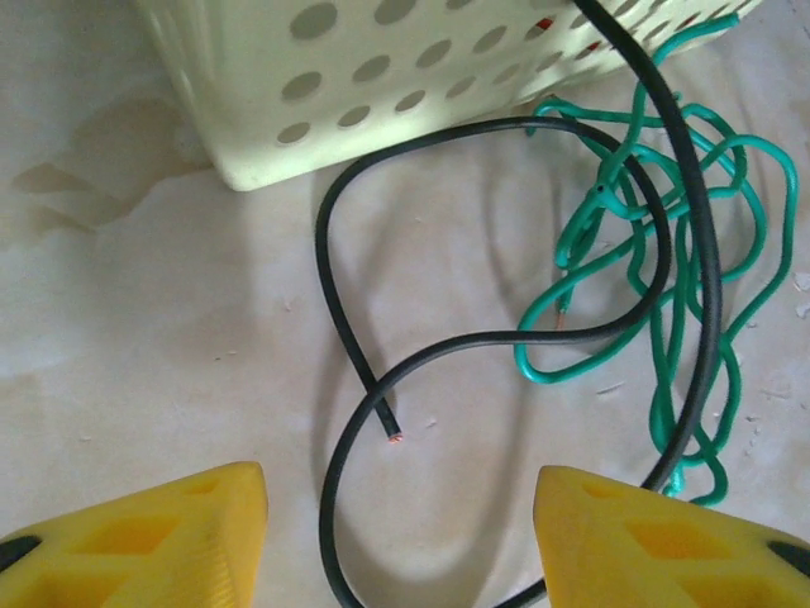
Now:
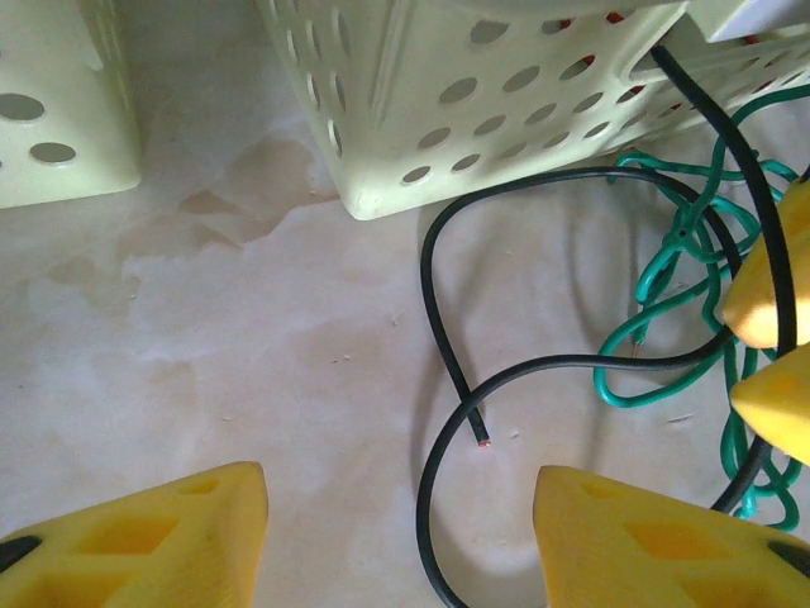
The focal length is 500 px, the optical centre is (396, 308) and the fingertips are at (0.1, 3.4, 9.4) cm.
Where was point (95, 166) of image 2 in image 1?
out of view
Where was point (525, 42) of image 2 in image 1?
out of view
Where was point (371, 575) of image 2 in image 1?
[269, 601]
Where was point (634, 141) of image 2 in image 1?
[553, 87]
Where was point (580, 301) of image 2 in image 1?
[499, 269]
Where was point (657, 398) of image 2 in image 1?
[584, 370]
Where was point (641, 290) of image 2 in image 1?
[560, 254]
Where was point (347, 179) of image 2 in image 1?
[211, 142]
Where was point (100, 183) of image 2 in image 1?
out of view
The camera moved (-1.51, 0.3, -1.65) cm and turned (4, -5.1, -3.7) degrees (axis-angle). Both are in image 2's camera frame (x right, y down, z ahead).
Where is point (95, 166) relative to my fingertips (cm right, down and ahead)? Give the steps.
Match in image 1: out of view, so can't triangulate
Depth ≈ 11.8 cm
Right of the camera = (x - centre x) * depth / focal length = (95 - 396) * 11.8 / 500 = -7.1 cm
Down from the camera = (y - centre y) * depth / focal length = (166 - 308) * 11.8 / 500 = -3.4 cm
From the fingertips = (right, down, depth) - fingertips = (-7.1, -3.4, 11.8) - (0.1, 3.4, 9.4) = (-7.2, -6.8, 2.4) cm
Would the fingertips close on that exact spot? no
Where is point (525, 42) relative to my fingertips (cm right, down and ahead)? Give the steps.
Match in image 1: out of view, so can't triangulate
Depth ≈ 8.8 cm
Right of the camera = (x - centre x) * depth / focal length = (525 - 396) * 8.8 / 500 = 2.3 cm
Down from the camera = (y - centre y) * depth / focal length = (42 - 308) * 8.8 / 500 = -4.7 cm
From the fingertips = (right, down, depth) - fingertips = (2.3, -4.7, 8.8) - (0.1, 3.4, 9.4) = (2.2, -8.1, -0.6) cm
Would the fingertips close on that exact spot? no
